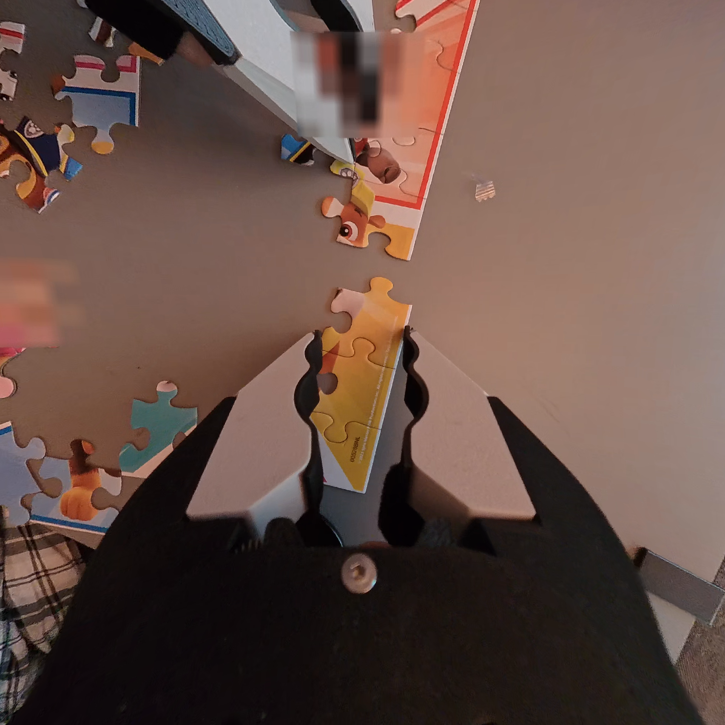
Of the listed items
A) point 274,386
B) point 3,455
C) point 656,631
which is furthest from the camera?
point 3,455

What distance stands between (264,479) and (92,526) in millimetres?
154

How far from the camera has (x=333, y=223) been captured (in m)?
0.16

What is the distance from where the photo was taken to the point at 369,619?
4.4 centimetres

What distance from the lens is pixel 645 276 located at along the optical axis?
0.15 metres

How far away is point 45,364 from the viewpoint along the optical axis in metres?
0.15

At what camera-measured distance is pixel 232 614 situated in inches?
1.76

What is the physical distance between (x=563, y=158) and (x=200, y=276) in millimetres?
195

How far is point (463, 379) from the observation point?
10.1 centimetres

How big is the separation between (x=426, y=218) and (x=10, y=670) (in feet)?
1.71

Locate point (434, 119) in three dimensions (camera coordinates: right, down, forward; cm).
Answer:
(3.7, -12.4, 15.5)

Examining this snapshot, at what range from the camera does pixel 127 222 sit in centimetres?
15.5

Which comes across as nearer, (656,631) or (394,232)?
(656,631)

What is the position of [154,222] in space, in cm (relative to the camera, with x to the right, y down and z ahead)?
(-10.6, -7.2, 15.5)

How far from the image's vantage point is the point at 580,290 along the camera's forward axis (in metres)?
0.16

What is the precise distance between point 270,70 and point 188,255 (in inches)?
3.53

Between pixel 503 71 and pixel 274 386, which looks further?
pixel 503 71
